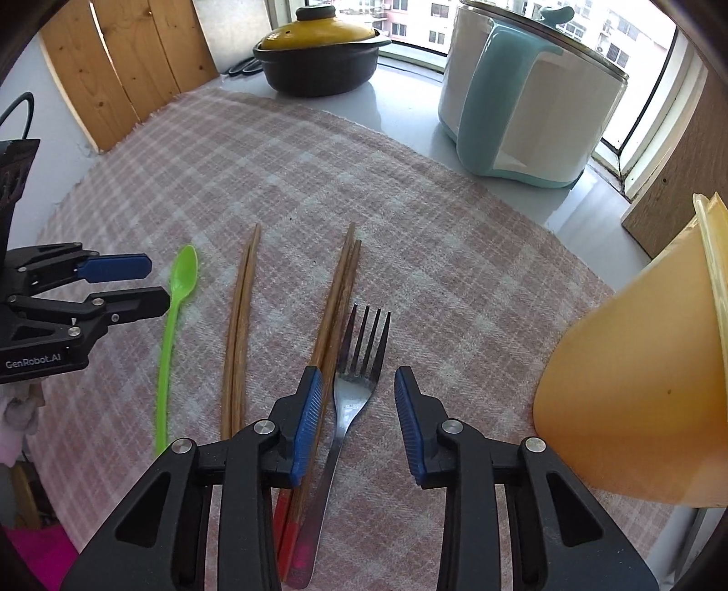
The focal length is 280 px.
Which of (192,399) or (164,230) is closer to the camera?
(192,399)

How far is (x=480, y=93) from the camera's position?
0.125 metres

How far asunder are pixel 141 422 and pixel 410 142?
0.321 meters

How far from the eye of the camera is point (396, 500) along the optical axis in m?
0.122

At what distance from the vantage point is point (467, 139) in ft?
0.528

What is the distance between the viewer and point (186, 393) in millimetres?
145

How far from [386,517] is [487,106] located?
0.811 feet

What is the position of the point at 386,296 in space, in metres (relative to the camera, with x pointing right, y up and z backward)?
(0.017, 0.004, -0.168)

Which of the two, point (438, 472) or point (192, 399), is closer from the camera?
point (438, 472)

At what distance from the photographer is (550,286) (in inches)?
6.64

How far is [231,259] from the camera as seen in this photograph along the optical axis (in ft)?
0.592

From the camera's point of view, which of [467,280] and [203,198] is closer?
[467,280]

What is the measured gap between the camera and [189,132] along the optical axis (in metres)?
0.260

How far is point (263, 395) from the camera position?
0.146 m

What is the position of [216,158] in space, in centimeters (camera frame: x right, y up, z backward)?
(-14.4, 14.5, -22.9)

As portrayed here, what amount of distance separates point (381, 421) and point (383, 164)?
0.635 ft

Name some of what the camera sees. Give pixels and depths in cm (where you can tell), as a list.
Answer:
- yellow plastic cup [637, 373]
- checked cloth [455, 282]: 17.1 cm
- metal fork [353, 391]: 14.5 cm
- red-tipped chopsticks [337, 300]: 16.5 cm

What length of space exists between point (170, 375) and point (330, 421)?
10.9 cm
